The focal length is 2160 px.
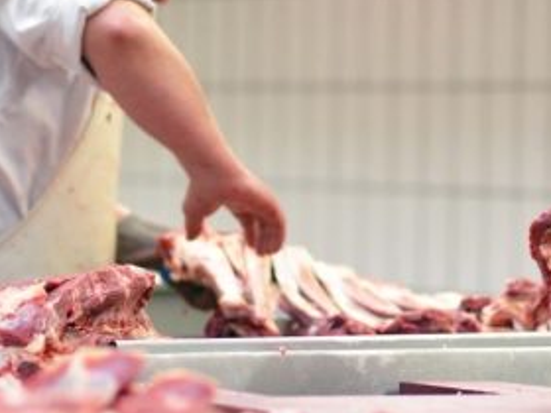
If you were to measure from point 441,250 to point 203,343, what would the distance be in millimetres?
4582

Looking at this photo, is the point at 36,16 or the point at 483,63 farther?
the point at 483,63

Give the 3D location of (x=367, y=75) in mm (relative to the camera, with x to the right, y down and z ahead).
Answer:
(349, -499, 8253)

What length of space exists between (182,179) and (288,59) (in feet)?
2.39

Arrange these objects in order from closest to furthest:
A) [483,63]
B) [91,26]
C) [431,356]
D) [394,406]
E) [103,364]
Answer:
1. [103,364]
2. [394,406]
3. [431,356]
4. [91,26]
5. [483,63]

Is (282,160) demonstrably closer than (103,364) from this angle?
No

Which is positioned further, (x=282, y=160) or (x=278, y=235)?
(x=282, y=160)

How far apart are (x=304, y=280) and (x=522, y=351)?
1.08 metres

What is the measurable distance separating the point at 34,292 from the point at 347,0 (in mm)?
5190

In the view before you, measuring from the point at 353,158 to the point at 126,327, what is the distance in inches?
194

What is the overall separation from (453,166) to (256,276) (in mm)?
3564

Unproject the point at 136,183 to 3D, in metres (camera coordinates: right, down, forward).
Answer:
(-0.59, -0.10, 9.18)

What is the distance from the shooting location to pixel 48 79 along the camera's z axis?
4.47 m

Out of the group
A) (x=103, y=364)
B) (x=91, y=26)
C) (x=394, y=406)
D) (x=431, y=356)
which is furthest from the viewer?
(x=91, y=26)

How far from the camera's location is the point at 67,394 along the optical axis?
2.20 meters

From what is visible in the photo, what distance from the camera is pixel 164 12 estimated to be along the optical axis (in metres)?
8.93

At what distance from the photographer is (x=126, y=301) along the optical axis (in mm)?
3406

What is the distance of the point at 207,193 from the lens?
4.28 meters

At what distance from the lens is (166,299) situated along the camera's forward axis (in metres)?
4.83

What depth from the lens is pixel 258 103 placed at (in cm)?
866

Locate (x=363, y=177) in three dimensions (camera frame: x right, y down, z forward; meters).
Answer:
(0.34, -0.11, 8.28)

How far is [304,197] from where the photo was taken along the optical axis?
8.58 m

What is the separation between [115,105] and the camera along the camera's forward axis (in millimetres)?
4604
